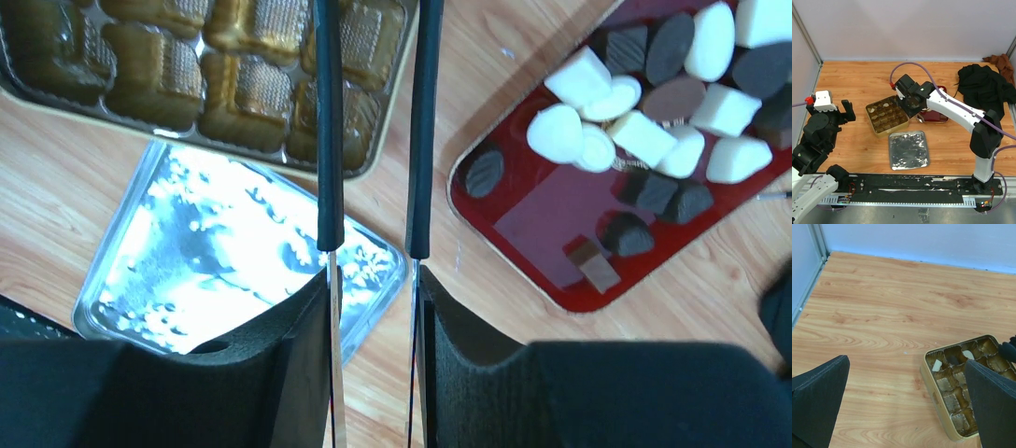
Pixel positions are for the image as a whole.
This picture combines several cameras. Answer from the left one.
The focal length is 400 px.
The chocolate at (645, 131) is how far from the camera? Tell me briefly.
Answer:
I'd say 24.3 centimeters.
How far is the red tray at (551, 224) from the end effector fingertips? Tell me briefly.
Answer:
My estimate: 18.2 centimeters.
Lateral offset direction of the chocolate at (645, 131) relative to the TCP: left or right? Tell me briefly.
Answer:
right
